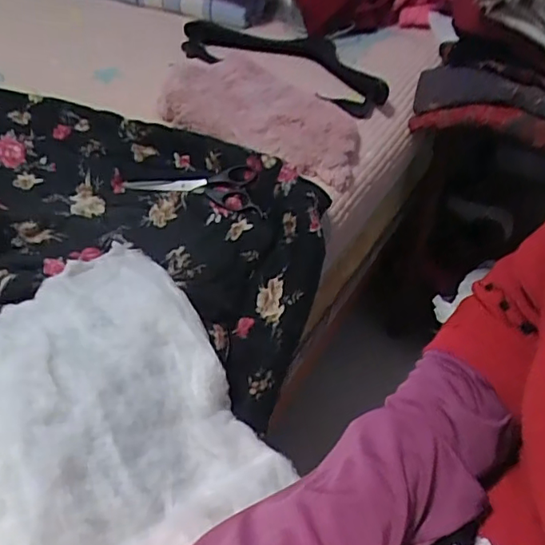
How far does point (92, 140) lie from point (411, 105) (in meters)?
0.442

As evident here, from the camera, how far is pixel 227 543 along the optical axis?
28.4cm

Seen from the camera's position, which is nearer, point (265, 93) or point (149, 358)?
point (149, 358)

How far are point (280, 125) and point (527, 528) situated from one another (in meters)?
0.548

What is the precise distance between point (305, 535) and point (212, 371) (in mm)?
182

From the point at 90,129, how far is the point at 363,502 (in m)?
0.549

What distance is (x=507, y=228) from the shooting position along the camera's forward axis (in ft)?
4.069

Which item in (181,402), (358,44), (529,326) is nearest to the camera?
(529,326)

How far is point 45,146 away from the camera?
2.070 feet

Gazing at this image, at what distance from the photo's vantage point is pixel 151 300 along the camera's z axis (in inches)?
17.36

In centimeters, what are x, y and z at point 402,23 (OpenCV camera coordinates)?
(23.5, -45.0, 99.8)

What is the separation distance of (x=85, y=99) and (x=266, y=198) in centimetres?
68.6

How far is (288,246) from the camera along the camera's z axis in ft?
1.797

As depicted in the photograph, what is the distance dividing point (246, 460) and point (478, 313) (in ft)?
0.637

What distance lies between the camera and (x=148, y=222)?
21.73 inches

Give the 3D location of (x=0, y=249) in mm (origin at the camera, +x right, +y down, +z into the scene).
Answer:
(-250, -21, 508)

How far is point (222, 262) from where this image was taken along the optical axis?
518mm

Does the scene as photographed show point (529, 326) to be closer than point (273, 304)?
Yes

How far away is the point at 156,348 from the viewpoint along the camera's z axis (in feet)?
1.404

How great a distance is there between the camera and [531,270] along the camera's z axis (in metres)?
0.311

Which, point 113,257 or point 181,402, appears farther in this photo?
point 113,257

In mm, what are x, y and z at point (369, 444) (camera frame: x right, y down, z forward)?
(52, 93, 298)

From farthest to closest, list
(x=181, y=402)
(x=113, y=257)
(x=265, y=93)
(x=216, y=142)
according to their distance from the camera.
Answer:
(x=265, y=93) → (x=216, y=142) → (x=113, y=257) → (x=181, y=402)
